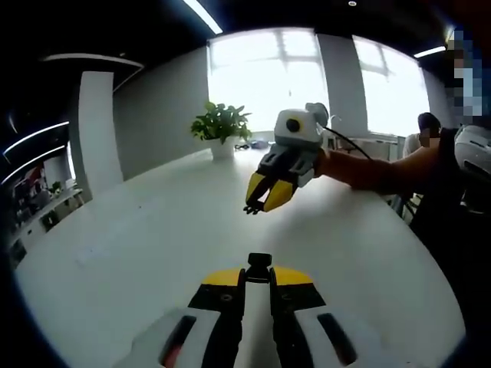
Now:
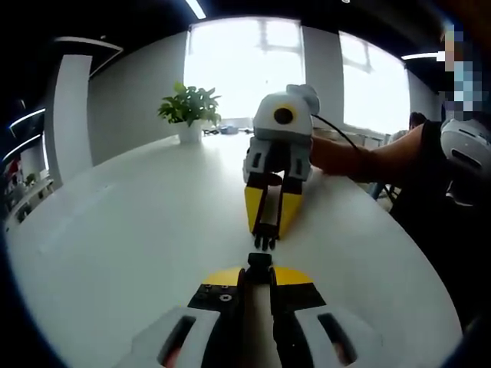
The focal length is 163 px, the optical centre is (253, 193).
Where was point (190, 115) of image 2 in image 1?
[222, 132]
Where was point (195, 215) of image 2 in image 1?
[247, 231]
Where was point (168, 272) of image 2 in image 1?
hidden
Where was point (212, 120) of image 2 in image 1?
[243, 136]
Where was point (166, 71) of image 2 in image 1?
[190, 87]
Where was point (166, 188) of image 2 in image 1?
[213, 205]
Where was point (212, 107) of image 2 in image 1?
[242, 124]
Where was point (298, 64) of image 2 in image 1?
[318, 73]
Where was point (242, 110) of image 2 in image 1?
[269, 122]
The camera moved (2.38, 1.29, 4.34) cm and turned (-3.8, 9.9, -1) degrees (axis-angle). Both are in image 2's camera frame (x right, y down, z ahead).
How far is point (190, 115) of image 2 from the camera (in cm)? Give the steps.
Same point in image 1: (222, 132)
Lens distortion: too large to triangulate
Depth by eye ≈ 71.5 cm
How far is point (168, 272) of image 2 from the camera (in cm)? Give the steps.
Same point in image 1: hidden, so can't triangulate
Depth by eye ≈ 12.2 cm
